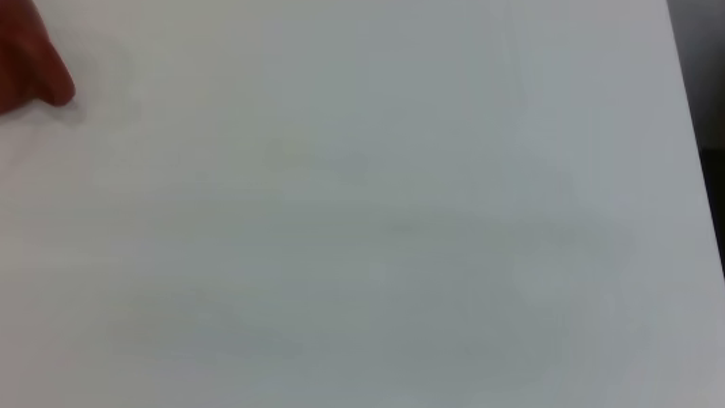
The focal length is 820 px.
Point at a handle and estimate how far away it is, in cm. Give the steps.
Pixel: (53, 83)
Opposite edges: (22, 30), (64, 103)
Span in pixels = √((64 - 22)² + (103 - 30)²) = 84 px
True span ≈ 5.6 cm
Distance from the camera = focal length × true span / span in pixels = 820 × 5.6 / 84 = 54.7 cm
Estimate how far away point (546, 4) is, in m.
0.648
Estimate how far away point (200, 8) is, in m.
0.632
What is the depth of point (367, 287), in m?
0.520
